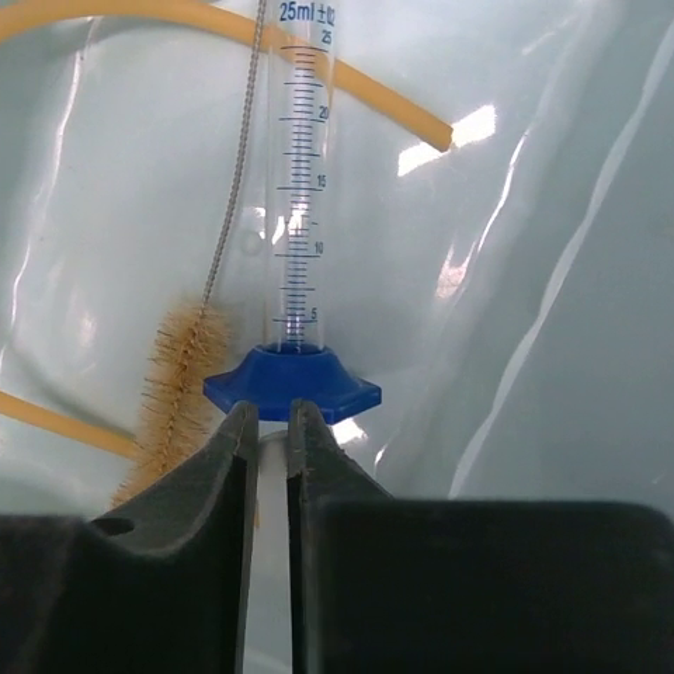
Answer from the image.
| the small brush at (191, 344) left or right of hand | Left. |
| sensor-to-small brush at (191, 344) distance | 0.21 metres. |
